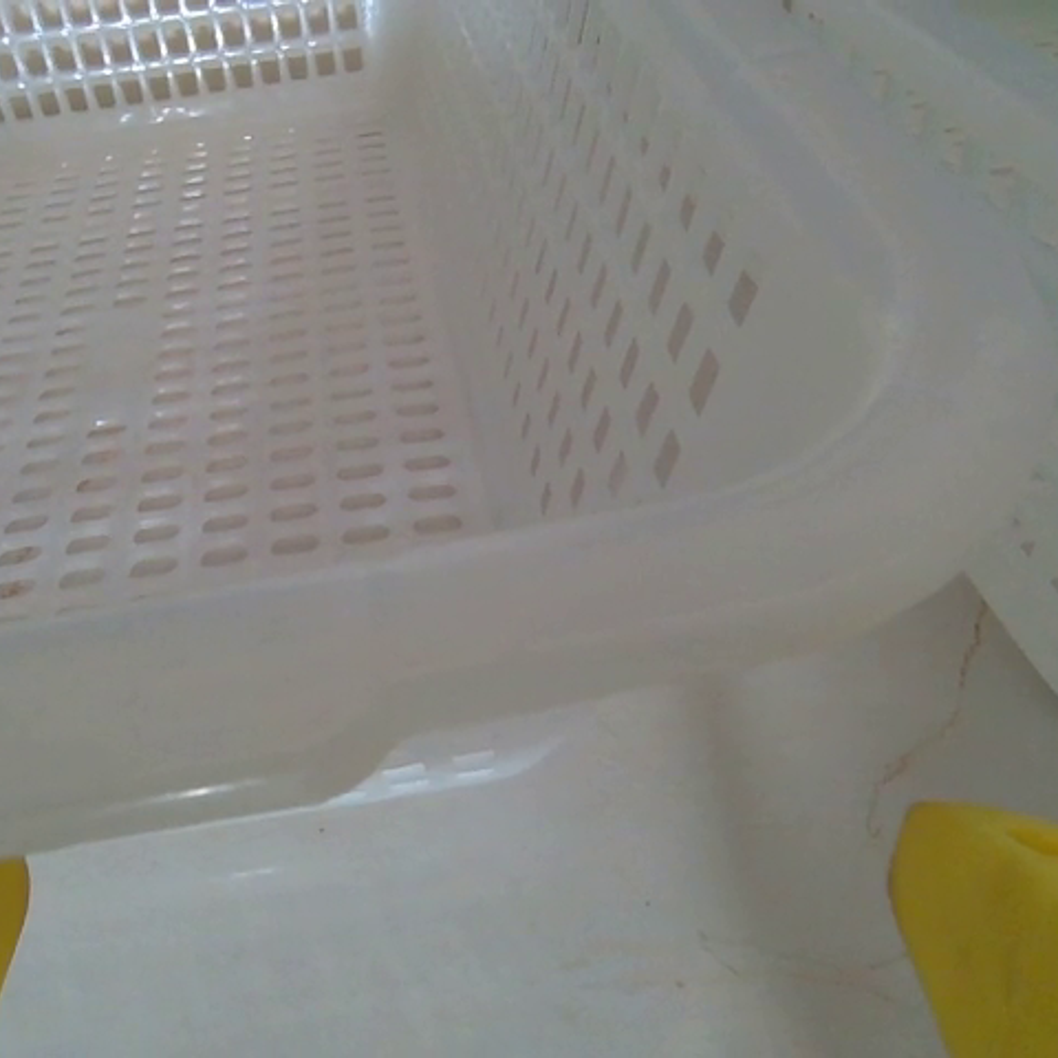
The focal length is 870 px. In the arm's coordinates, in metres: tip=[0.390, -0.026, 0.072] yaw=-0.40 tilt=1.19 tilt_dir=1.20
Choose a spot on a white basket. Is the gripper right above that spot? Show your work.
White basket: at (258, 391)
Spot straight below the gripper: (478, 994)
Gap right in the picture ≈ -0.052 m
Gap up in the picture ≈ 0.139 m
Picture right, in the arm's axes = (cos(yaw), sin(yaw)) = (cos(-0.40), sin(-0.40)) = (0.921, -0.389)
Picture up, in the arm's axes = (-sin(yaw), cos(yaw)) = (0.389, 0.921)
Move = gap right × picture right + gap up × picture up = -0.052 × (0.921, -0.389) + 0.139 × (0.389, 0.921) = (0.006, 0.148) m
Goal = tip + move = (0.390, -0.026) + (0.006, 0.148) = (0.396, 0.122) m
Length of the move = √(0.006² + 0.148²) = 0.148 m
Lined up (within 0.02 m)? 0.148 ≥ 0.02, so no
